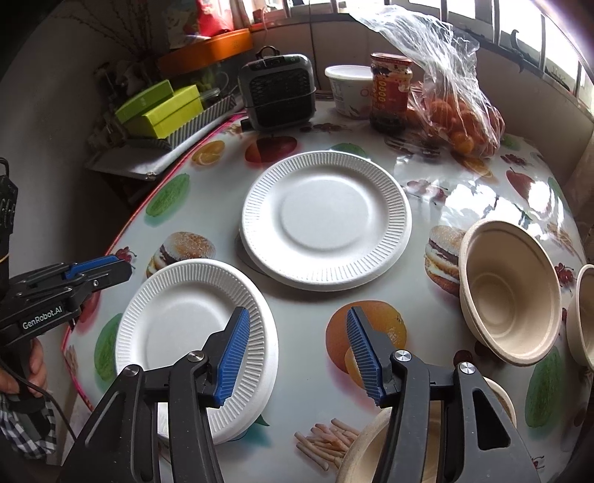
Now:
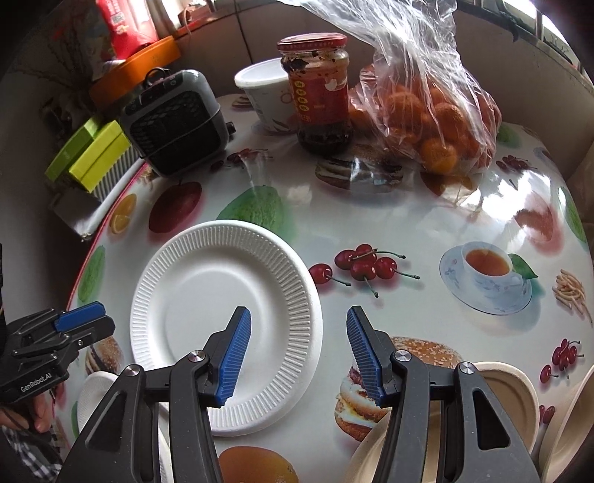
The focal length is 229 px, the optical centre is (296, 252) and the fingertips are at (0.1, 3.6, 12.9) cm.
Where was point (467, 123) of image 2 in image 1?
[480, 123]
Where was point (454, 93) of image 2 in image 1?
[473, 104]
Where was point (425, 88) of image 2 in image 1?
[455, 99]
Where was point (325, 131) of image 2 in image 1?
[392, 117]
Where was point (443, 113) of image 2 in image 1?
[465, 115]
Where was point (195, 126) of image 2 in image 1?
[299, 95]
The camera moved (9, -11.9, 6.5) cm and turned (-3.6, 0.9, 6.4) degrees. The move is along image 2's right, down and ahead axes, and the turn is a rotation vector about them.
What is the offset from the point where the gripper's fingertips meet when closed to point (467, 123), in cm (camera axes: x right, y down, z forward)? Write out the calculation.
Same point in image 1: (480, 123)
Lens distortion: too large to triangulate
Depth by eye ≈ 15.3 cm
Right of the camera ≈ 17.0 cm
Down from the camera ≈ -12.9 cm
Offset = (right, down, depth) − fingertips = (17.0, -12.9, 15.3) − (0.1, 3.6, 12.9) = (16.9, -16.5, 2.4) cm
If I closed now, would that point be between the fingertips? no
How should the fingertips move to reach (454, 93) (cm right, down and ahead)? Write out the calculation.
Same point in image 1: (473, 104)
Lens distortion: too large to triangulate
Depth by eye ≈ 14.9 cm
Right of the camera ≈ 16.3 cm
Down from the camera ≈ -16.5 cm
Offset = (right, down, depth) − fingertips = (16.3, -16.5, 14.9) − (0.1, 3.6, 12.9) = (16.2, -20.1, 2.0) cm
If I closed now, would that point be between the fingertips? no
